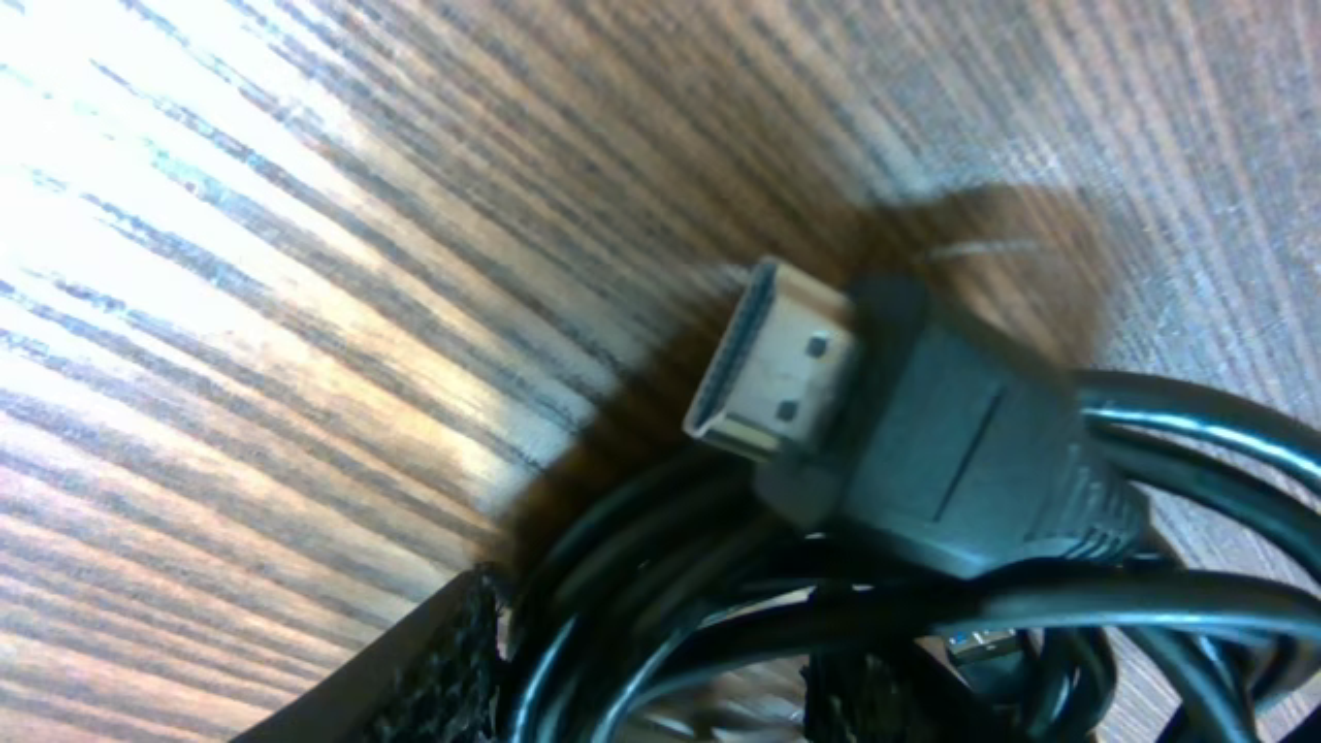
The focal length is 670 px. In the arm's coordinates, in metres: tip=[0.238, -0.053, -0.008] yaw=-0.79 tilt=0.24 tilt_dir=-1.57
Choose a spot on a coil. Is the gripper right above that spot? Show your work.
Coil: pixel (867, 599)
Going straight down, the gripper lands at: (655, 610)
Offset right in the picture ≈ 0.022 m
Offset up in the picture ≈ 0.019 m
Picture right, in the arm's axes = (cos(yaw), sin(yaw)) = (cos(-0.79), sin(-0.79)) = (0.704, -0.710)
Picture up, in the arm's axes = (-sin(yaw), cos(yaw)) = (0.710, 0.704)
Move = offset right × picture right + offset up × picture up = 0.022 × (0.704, -0.710) + 0.019 × (0.710, 0.704) = (0.029, -0.002) m
New position = tip + move = (0.238, -0.053) + (0.029, -0.002) = (0.267, -0.055) m
Distance to move = √(0.029² + (-0.002)²) = 0.029 m
Lined up (within 0.02 m)? 0.029 ≥ 0.02, so no
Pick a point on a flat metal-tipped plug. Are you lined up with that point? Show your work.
Flat metal-tipped plug: pixel (826, 393)
Going straight down, the gripper lands at: (655, 610)
Offset right in the picture ≈ 0.014 m
Offset up in the picture ≈ 0.047 m
Picture right, in the arm's axes = (cos(yaw), sin(yaw)) = (cos(-0.79), sin(-0.79)) = (0.704, -0.710)
Picture up, in the arm's axes = (-sin(yaw), cos(yaw)) = (0.710, 0.704)
Move = offset right × picture right + offset up × picture up = 0.014 × (0.704, -0.710) + 0.047 × (0.710, 0.704) = (0.043, 0.023) m
New position = tip + move = (0.238, -0.053) + (0.043, 0.023) = (0.281, -0.030) m
Distance to move = √(0.043² + 0.023²) = 0.049 m
Lined up (within 0.02 m)? 0.049 ≥ 0.02, so no
